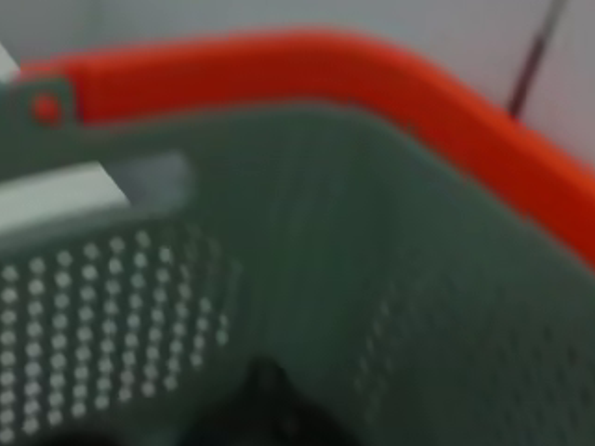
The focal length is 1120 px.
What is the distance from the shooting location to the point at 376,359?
455 mm

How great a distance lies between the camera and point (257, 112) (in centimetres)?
39.6

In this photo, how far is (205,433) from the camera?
1.472ft

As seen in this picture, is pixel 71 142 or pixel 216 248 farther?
pixel 216 248

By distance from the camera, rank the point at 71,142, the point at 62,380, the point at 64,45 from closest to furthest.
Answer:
1. the point at 71,142
2. the point at 62,380
3. the point at 64,45

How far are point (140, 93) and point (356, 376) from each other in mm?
165

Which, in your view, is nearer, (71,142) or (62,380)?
(71,142)

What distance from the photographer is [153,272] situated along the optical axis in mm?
413

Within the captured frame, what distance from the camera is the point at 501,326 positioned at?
1.297ft

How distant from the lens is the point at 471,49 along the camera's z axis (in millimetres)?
459

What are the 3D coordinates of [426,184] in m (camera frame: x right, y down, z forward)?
(0.046, -0.014, 0.405)

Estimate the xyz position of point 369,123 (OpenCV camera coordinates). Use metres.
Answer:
(0.026, -0.036, 0.410)

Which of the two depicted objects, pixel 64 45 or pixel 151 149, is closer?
pixel 151 149

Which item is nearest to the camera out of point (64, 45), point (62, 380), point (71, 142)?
point (71, 142)

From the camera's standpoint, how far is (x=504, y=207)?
382 millimetres

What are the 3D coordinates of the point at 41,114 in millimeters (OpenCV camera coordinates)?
(-79, -34, 345)

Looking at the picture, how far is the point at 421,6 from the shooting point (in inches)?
19.10

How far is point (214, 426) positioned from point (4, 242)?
0.125m

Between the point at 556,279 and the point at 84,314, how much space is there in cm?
16.6

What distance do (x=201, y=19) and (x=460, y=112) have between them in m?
0.315

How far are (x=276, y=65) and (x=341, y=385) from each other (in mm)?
150

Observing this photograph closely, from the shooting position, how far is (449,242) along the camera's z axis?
40.5cm

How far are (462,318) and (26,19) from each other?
50.1cm
